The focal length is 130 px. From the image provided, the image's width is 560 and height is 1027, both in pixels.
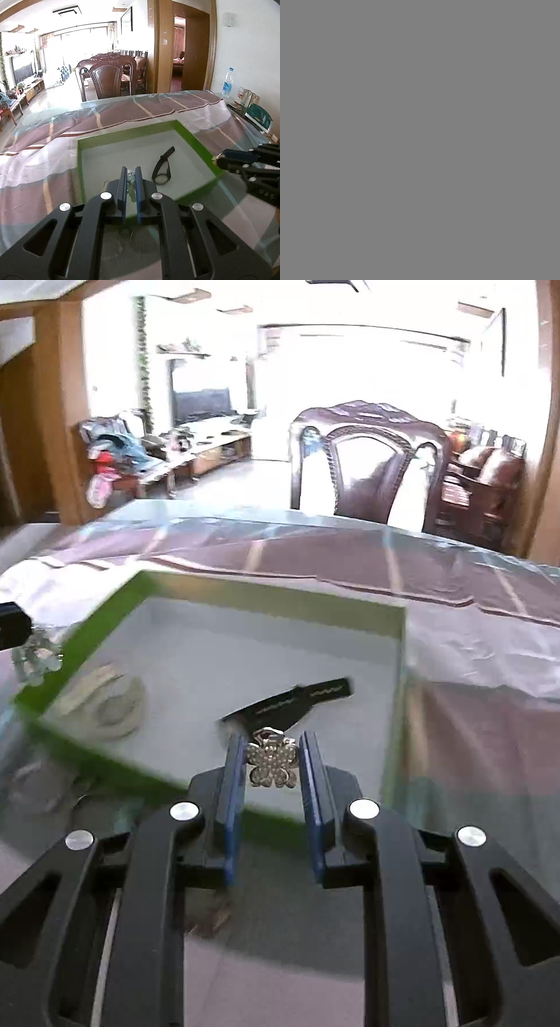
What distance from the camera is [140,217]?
6.8 centimetres

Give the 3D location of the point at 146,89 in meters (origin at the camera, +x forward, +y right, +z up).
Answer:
(2.540, 0.146, 1.010)

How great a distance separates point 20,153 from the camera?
12.47 inches

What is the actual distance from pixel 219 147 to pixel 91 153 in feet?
1.30

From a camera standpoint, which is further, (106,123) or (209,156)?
(106,123)

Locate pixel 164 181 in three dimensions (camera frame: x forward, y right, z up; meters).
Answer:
(0.278, 0.055, -0.091)

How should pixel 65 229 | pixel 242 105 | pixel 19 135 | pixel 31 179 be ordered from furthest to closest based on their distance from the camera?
pixel 242 105 > pixel 19 135 > pixel 31 179 > pixel 65 229

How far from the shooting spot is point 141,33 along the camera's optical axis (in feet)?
7.23

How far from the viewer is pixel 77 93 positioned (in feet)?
9.30

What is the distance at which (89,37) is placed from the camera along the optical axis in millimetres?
3820

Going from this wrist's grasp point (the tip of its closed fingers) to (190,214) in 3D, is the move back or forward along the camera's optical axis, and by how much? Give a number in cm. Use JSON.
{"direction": "back", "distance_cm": 6.4}

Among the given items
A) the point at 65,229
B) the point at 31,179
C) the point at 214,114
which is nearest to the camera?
the point at 65,229

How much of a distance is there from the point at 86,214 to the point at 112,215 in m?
0.01

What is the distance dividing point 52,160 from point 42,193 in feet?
0.36

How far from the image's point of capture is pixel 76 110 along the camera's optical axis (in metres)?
0.55

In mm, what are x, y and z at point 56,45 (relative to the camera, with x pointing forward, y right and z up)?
(3466, -3266, 3753)

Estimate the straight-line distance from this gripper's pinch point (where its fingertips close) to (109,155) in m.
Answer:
0.23

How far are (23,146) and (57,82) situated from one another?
4.43 metres

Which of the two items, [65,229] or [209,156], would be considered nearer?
[65,229]

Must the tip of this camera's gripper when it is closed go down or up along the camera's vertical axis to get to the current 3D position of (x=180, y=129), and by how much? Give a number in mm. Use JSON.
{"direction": "up", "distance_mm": 61}

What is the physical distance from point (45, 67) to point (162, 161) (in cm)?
591.9

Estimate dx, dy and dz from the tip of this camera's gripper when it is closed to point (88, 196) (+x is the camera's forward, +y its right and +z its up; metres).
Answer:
(0.118, -0.099, -0.090)

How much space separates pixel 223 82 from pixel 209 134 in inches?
29.85

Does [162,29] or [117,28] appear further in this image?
[117,28]

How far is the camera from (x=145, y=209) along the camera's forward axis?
0.07 meters

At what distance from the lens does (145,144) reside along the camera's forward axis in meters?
0.37

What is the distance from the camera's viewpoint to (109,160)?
0.33 meters
